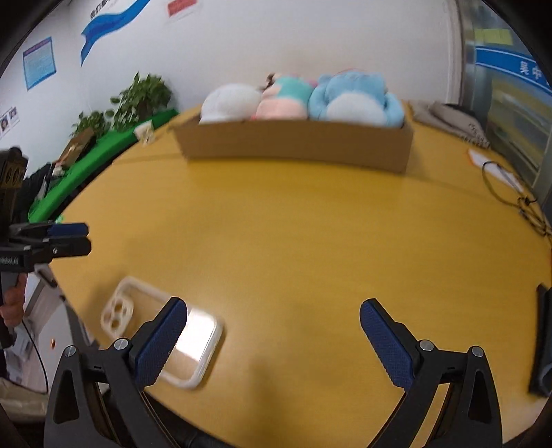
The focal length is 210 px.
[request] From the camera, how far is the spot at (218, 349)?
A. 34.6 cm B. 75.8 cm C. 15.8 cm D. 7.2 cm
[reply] C
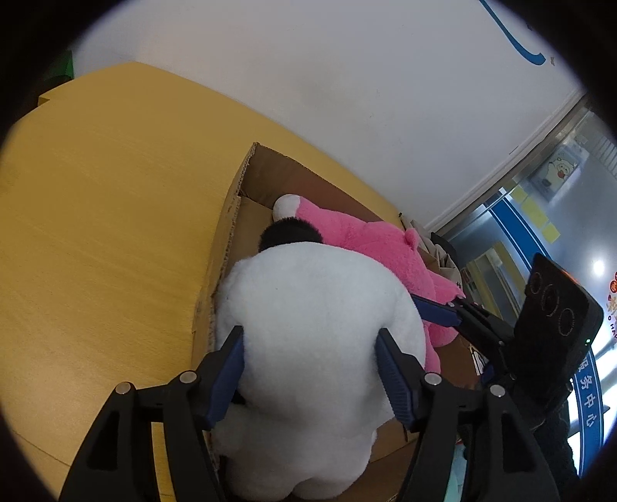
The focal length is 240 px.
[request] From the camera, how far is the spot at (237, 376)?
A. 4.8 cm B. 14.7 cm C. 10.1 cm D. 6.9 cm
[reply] C
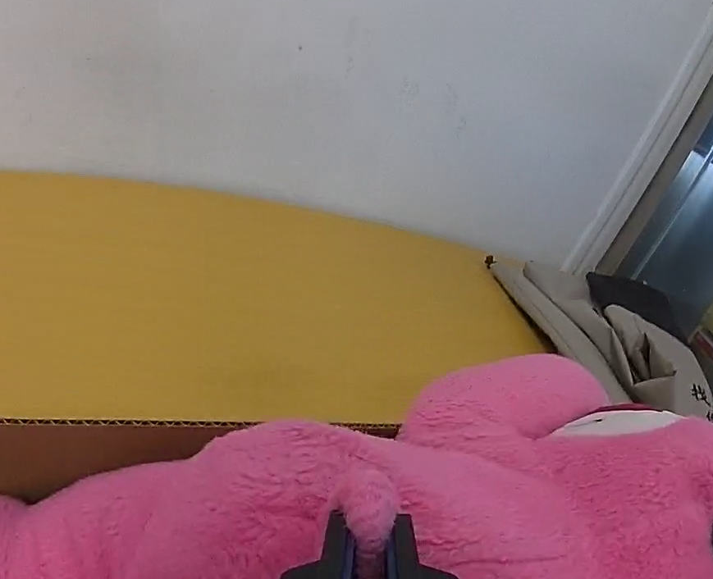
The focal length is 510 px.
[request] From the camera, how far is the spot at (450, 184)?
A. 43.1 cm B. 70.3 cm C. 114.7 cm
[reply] B
